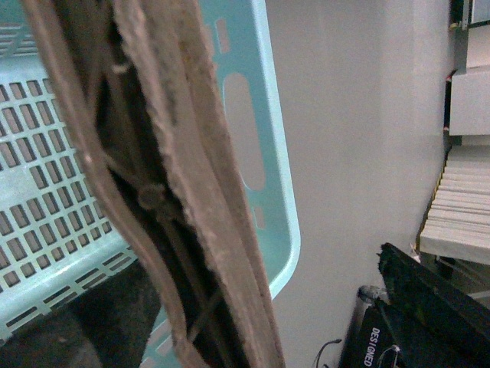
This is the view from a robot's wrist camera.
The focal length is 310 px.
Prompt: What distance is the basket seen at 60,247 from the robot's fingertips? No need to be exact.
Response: 0.28 metres, roughly.

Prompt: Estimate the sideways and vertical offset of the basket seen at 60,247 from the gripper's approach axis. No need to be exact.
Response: The gripper should go 0.19 metres left and 0.13 metres down.

